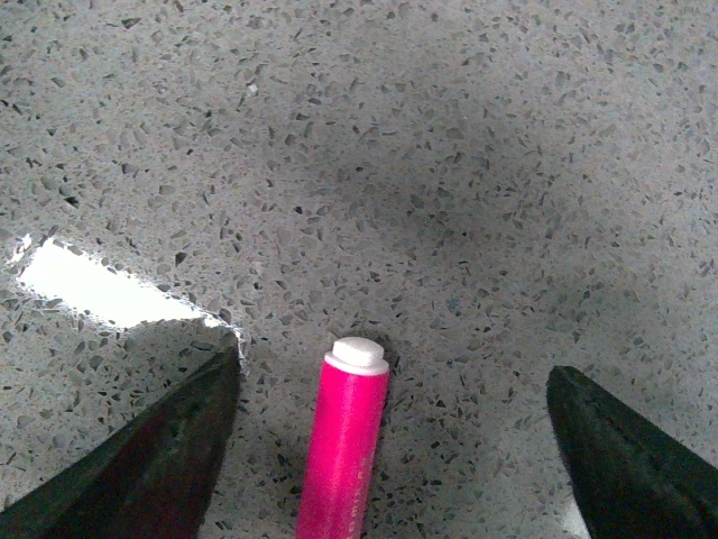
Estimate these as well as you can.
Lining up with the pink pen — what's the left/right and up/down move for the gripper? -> 1.1 centimeters left, 0.9 centimeters down.
